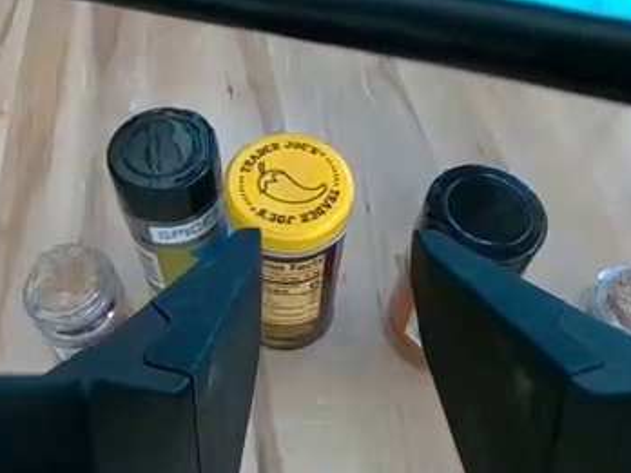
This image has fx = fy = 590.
- If you edit the photo so the yellow-lidded jar seen at [287, 176] and the black-lidded jar seen at [162, 156] trade places, would the black-lidded jar seen at [162, 156] then be on the left or right of the yellow-lidded jar seen at [287, 176]?
- Right.
- If the arm slides the yellow-lidded jar seen at [287, 176] to the right in the image, does that move it away from or toward the black-lidded jar seen at [162, 156]?
- Away from.
